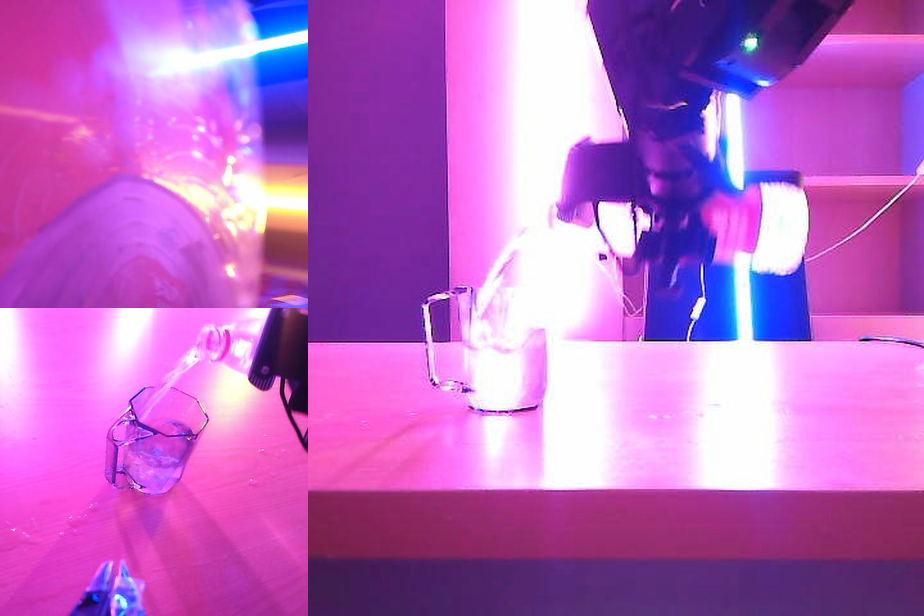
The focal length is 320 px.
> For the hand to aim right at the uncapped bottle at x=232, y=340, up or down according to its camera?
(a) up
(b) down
(a) up
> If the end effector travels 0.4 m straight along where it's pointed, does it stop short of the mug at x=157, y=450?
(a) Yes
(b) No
(b) No
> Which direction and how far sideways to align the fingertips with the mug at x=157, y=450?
0.018 m to the right
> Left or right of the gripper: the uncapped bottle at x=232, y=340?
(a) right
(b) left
(a) right
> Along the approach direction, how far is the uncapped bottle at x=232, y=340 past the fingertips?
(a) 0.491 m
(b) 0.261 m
(b) 0.261 m
